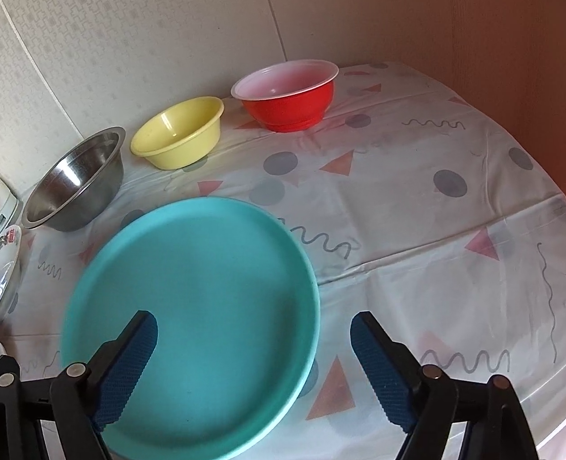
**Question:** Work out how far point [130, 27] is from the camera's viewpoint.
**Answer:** ~28.9 cm

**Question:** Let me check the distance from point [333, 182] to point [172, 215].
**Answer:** ~13.9 cm

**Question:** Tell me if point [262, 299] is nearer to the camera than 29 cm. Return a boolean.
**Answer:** True

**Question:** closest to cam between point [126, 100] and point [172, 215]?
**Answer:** Point [172, 215]

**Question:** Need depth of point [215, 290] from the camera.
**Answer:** ~17.7 cm

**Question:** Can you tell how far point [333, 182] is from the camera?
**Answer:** ~21.9 cm

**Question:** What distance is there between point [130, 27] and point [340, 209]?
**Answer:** ~41.1 cm

